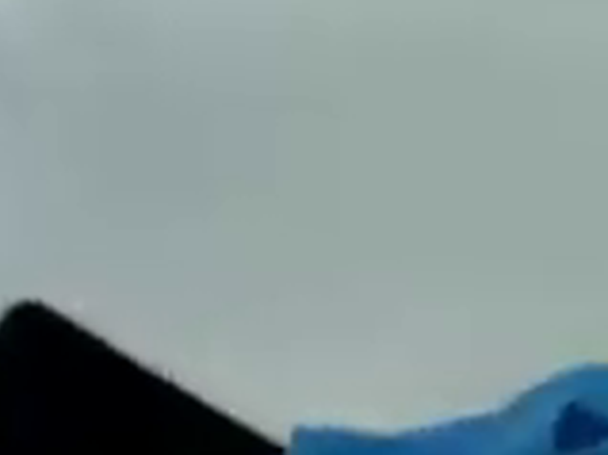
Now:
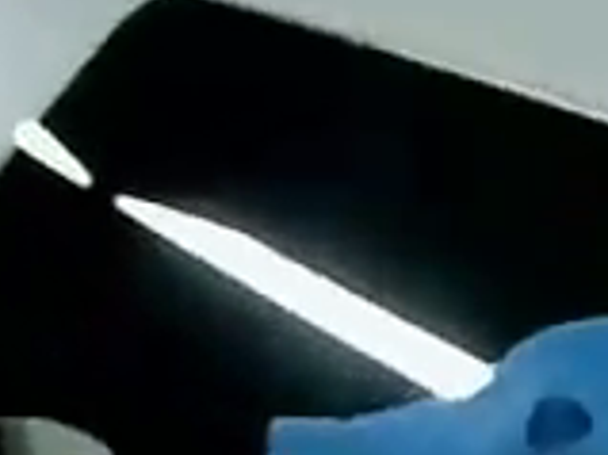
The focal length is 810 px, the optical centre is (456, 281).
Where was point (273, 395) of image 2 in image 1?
out of view
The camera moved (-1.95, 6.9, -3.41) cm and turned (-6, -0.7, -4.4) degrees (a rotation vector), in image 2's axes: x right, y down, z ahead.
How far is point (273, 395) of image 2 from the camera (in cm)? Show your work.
In image 1: out of view, so can't triangulate
Depth by eye ≈ 16.8 cm
